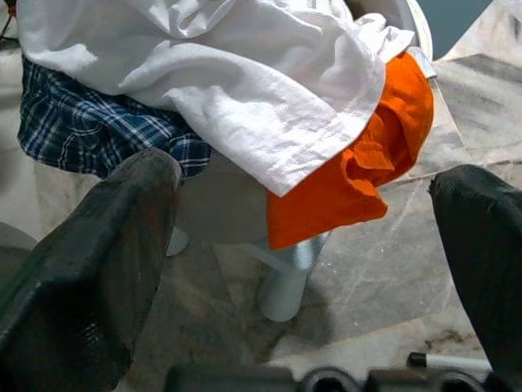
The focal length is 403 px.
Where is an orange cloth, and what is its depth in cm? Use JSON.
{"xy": [358, 172], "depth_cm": 28.5}
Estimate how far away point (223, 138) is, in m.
0.256
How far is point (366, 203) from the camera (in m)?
0.303
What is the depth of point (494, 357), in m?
0.076
